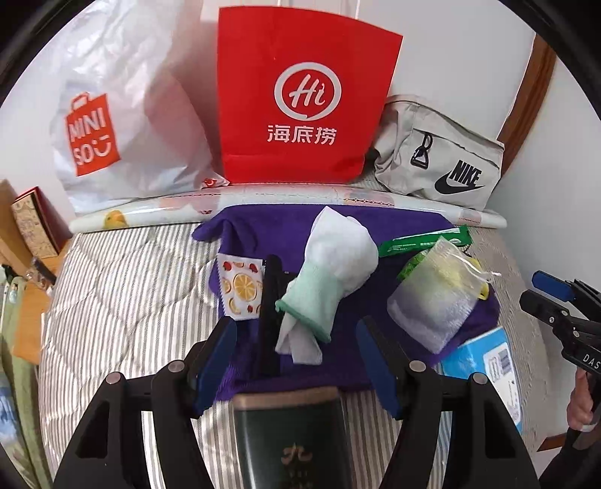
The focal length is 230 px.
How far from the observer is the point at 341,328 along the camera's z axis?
9.18 inches

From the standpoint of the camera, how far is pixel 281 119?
10.33 inches

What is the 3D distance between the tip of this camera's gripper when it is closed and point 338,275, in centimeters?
10.7

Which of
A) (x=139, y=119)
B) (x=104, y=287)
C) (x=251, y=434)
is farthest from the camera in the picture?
(x=104, y=287)

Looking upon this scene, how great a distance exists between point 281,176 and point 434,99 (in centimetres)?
38.2

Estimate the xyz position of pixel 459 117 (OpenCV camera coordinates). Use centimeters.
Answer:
(29.1, -25.7, 27.6)

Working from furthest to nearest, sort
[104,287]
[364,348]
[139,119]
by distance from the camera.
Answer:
1. [104,287]
2. [139,119]
3. [364,348]

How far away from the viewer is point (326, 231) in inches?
8.92

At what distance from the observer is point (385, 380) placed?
0.07 metres

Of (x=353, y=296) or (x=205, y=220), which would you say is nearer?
(x=353, y=296)

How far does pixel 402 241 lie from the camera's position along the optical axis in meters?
0.28

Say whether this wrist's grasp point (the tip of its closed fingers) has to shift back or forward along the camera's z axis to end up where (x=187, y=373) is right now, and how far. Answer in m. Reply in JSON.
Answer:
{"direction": "back", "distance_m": 0.061}

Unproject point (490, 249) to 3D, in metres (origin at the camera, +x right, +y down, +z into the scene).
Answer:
(0.420, -0.027, 0.370)

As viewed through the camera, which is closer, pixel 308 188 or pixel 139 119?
pixel 139 119

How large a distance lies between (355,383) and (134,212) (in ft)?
1.07

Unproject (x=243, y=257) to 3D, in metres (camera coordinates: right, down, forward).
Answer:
(-0.061, -0.005, 0.260)

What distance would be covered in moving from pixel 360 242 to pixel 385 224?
0.342 ft

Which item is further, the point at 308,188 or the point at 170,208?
the point at 308,188

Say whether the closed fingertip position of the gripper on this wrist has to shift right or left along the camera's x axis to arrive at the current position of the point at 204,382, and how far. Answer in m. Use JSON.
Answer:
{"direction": "left", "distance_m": 0.033}

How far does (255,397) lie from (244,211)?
0.661 ft

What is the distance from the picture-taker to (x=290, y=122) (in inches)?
10.53

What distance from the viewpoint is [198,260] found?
0.26m

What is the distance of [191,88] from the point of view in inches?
8.77

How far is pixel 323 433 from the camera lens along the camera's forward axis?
0.13 m

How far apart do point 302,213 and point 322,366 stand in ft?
0.59

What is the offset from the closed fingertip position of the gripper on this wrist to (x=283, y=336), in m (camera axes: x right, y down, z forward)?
(-0.012, 0.033, 0.070)

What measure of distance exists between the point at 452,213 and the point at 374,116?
0.737 ft
